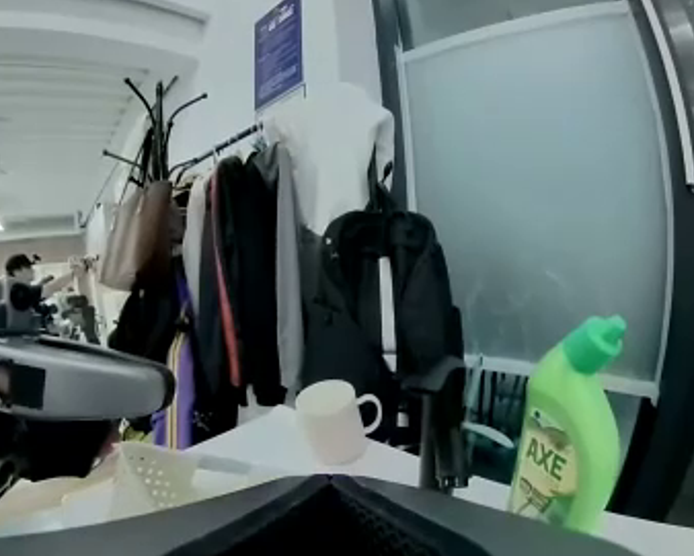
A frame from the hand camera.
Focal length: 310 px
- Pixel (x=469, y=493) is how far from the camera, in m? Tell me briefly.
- From where the picture was taken, pixel (x=469, y=493) is about 0.304 meters away.
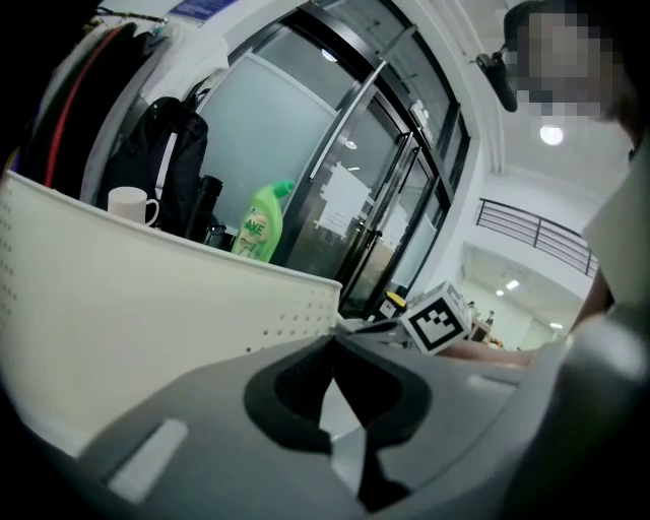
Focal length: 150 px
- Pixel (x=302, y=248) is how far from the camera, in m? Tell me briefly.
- From where the picture was taken, pixel (x=302, y=248) is about 1.325 meters away.
